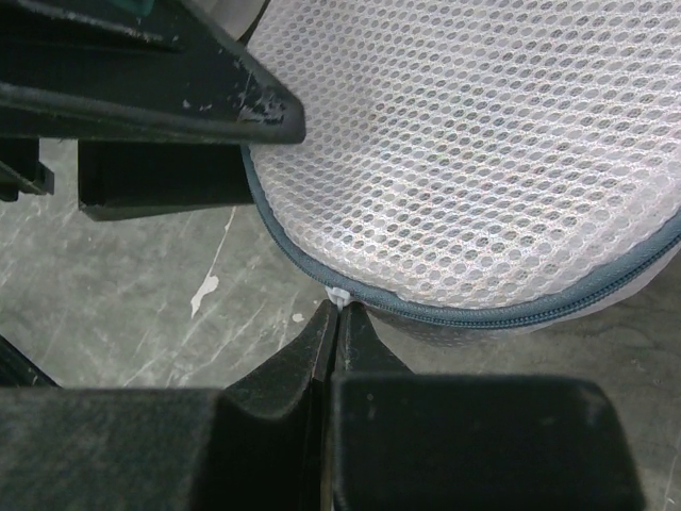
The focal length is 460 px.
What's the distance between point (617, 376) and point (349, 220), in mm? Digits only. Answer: 152
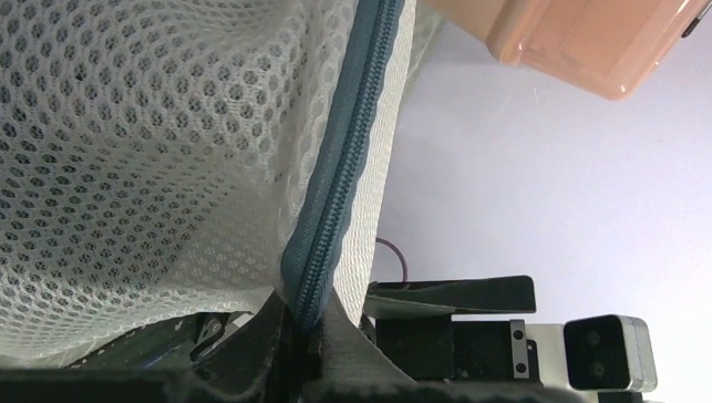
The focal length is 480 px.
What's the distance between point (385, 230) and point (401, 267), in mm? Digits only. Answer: 66
